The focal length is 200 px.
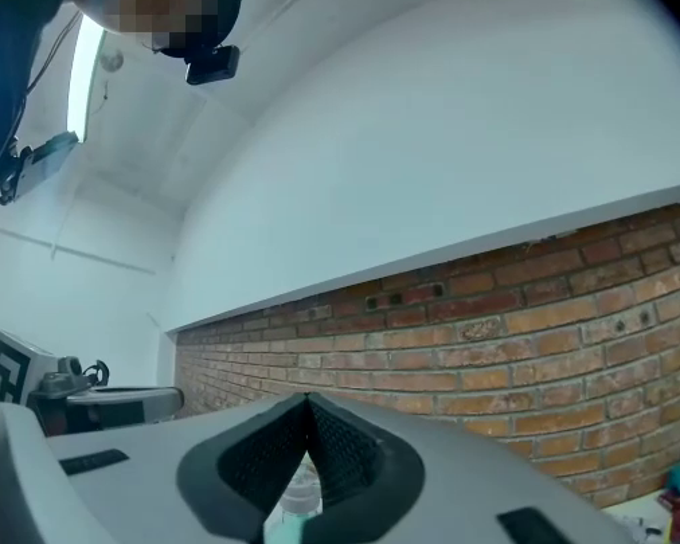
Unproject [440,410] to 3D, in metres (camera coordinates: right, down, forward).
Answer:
(0.258, 0.328, 0.414)

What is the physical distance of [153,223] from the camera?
1953mm

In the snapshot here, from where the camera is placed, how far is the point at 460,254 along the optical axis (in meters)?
0.45

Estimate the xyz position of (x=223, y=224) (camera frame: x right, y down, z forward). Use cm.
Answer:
(-74.9, -32.7, 119.1)

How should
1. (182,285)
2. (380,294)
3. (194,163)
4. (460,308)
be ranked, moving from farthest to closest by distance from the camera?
1. (194,163)
2. (182,285)
3. (380,294)
4. (460,308)

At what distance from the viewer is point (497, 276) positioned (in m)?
0.44

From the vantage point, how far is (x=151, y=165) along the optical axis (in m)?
1.59

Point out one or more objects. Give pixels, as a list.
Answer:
- bottle [290, 499]

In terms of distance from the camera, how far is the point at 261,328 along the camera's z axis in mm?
886

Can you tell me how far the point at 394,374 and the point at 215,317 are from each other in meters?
0.97

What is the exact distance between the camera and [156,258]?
1.88m

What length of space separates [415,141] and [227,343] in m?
1.28

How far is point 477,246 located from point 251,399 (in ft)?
3.40

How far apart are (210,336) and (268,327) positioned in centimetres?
69.8

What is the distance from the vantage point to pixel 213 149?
1.69 meters

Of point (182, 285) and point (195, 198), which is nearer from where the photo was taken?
point (182, 285)

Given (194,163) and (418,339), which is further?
(194,163)

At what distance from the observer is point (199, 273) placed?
124.8 centimetres
